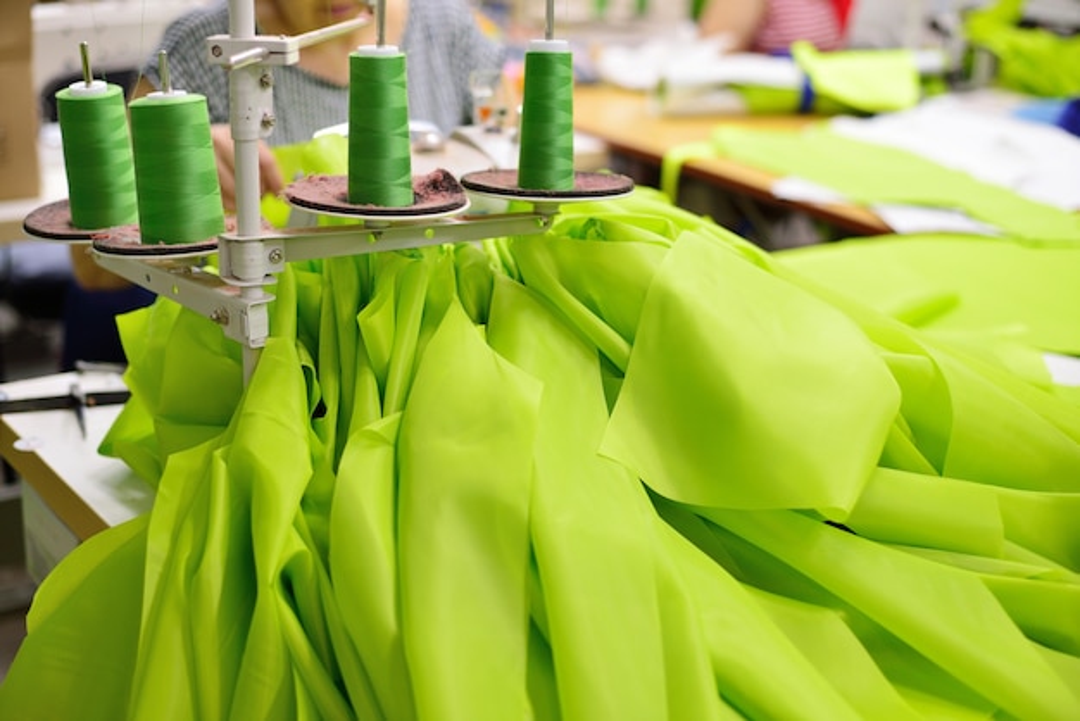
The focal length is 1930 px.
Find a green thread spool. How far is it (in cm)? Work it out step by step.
Pixel: (378, 128)
Edge pixels: (375, 45), (382, 206)
Size in the image = sqrt((382 - 375)^2 + (206 - 45)^2) = 161 px
Real size: about 12.0 cm
Distance from the camera = focal length * real size / size in the image = 1930 * 12.0 / 161 = 143.9 cm
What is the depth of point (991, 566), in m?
1.412
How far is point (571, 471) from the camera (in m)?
1.370
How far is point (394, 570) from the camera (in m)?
1.313
